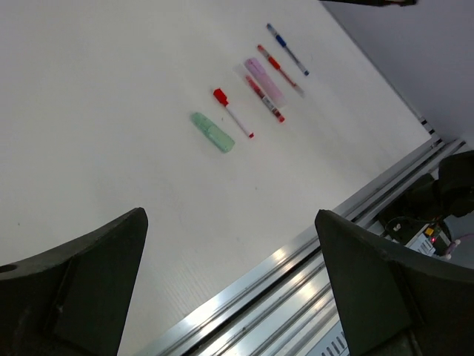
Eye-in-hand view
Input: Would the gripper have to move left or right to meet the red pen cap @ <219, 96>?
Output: left
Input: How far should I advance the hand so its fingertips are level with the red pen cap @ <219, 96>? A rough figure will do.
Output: 36 cm
